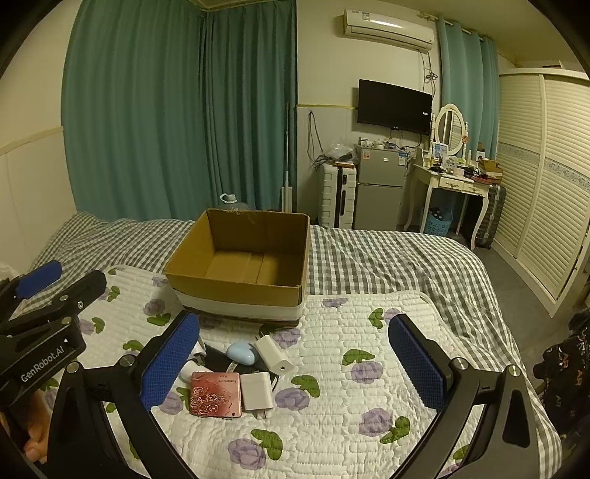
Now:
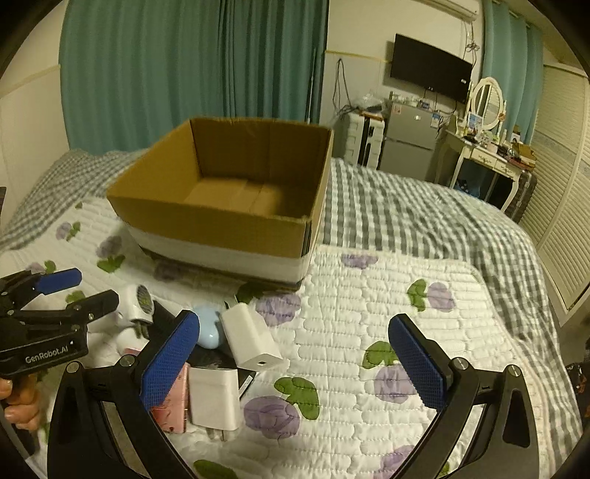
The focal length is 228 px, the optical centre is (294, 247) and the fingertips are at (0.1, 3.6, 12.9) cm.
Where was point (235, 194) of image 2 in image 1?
[245, 264]
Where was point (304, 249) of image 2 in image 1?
[299, 300]
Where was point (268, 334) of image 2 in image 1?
[284, 352]
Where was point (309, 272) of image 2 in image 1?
[303, 313]
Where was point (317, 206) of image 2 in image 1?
[304, 271]
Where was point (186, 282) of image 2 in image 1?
[223, 328]
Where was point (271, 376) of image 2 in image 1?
[288, 377]
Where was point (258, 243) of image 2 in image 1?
[269, 299]
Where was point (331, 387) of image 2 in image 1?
[325, 378]
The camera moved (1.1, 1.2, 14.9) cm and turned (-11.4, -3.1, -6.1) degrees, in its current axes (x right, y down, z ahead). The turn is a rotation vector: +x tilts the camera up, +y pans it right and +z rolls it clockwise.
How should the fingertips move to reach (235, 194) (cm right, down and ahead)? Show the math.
In image 1: (245, 264)
Lens distortion: too large to triangulate
Depth ~ 33.2 cm
Right of the camera ~ -9.1 cm
Down from the camera ~ -8.1 cm
Offset = (right, down, depth) - fingertips = (-9.1, -8.1, 33.2) - (0.1, 3.6, 12.9) = (-9.2, -11.7, 20.3) cm
If I closed now, would that point be between the fingertips? no
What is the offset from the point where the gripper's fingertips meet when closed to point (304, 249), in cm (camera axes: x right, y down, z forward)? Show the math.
In image 1: (299, 300)
Lens distortion: small
Corrected for the turn = (299, 300) rotated by (11.4, 3.1, 6.1) degrees = (308, 255)
Parallax in y = 255 - 249 = 6 px, too small to triangulate
Depth ~ 18.4 cm
Right of the camera = (x - centre x) * depth / focal length = (304 - 294) * 18.4 / 228 = 0.8 cm
Down from the camera = (y - centre y) * depth / focal length = (249 - 247) * 18.4 / 228 = 0.2 cm
Offset = (right, down, depth) - fingertips = (0.8, 0.2, 18.4) - (0.1, 3.6, 12.9) = (0.7, -3.4, 5.5) cm
If I closed now, would that point be between the fingertips? no
